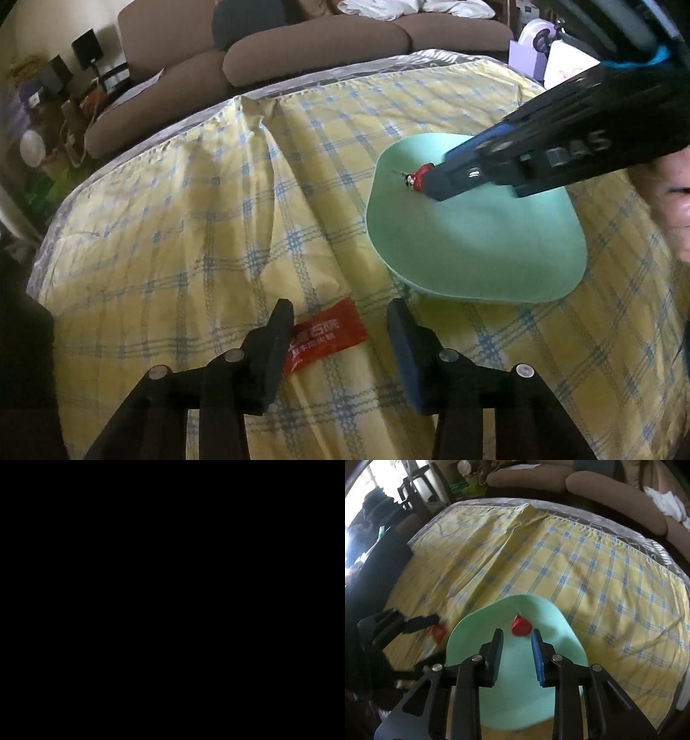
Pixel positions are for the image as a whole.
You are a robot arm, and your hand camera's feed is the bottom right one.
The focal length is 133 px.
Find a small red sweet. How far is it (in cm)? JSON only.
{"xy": [521, 627], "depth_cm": 14.0}
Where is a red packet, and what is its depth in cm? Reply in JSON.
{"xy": [438, 633], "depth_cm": 15.4}
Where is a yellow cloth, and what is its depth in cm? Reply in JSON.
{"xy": [593, 572], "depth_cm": 16.4}
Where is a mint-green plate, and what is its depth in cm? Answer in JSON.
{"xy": [569, 645], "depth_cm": 12.0}
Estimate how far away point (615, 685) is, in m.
0.05
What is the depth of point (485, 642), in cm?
14.7
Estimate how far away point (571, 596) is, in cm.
15.5
